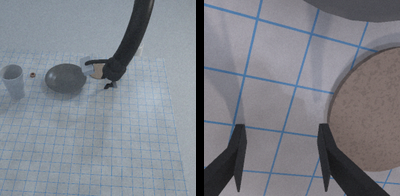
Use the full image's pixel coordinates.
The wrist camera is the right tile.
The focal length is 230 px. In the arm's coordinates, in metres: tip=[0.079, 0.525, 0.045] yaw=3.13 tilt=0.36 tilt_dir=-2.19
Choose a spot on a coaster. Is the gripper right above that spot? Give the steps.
Coaster: pixel (389, 107)
Where the gripper would land: (279, 126)
Offset right in the picture ≈ 0.073 m
Offset up in the picture ≈ 0.008 m
Picture right, in the arm's axes = (cos(yaw), sin(yaw)) = (cos(3.13), sin(3.13)) = (-1.000, 0.012)
Picture up, in the arm's axes = (-sin(yaw), cos(yaw)) = (-0.012, -1.000)
Move = offset right * picture right + offset up * picture up = 0.073 * (-1.000, 0.012) + 0.008 * (-0.012, -1.000) = (-0.073, -0.007) m
New position = tip + move = (0.079, 0.525) + (-0.073, -0.007) = (0.006, 0.518) m
Length of the move = sqrt((-0.073)^2 + (-0.007)^2) = 0.073 m
Lined up (within 0.02 m)? 0.073 >= 0.02, so no
